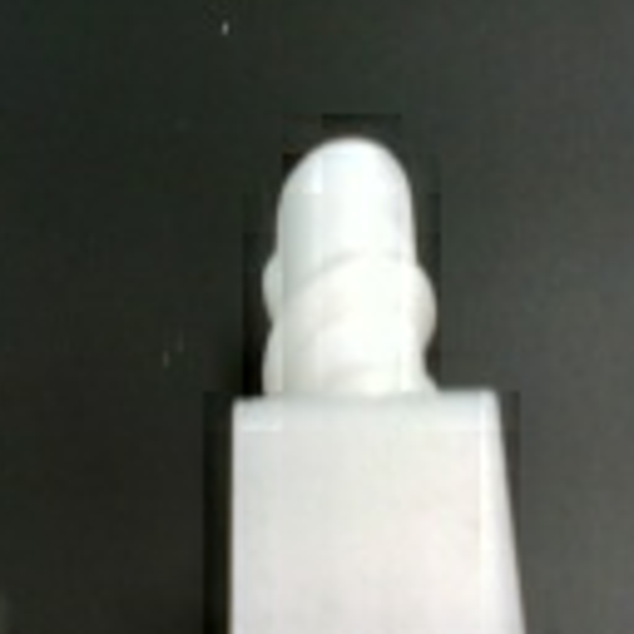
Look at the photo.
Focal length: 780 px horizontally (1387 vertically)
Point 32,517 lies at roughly 11.6 centimetres from the camera.
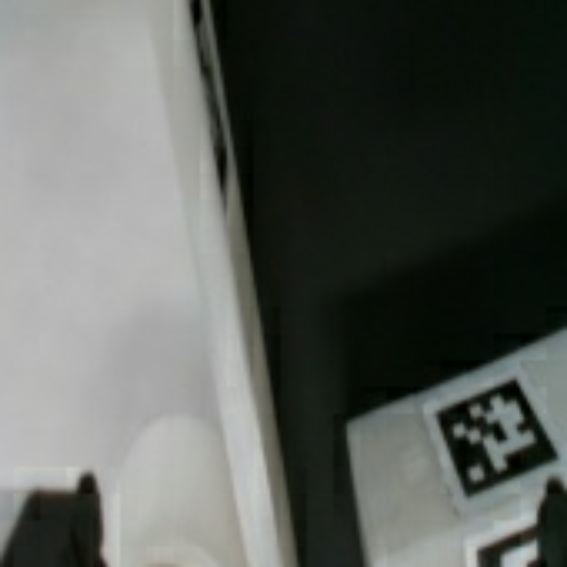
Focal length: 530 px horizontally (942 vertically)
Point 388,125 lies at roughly 12.1 centimetres from the camera.
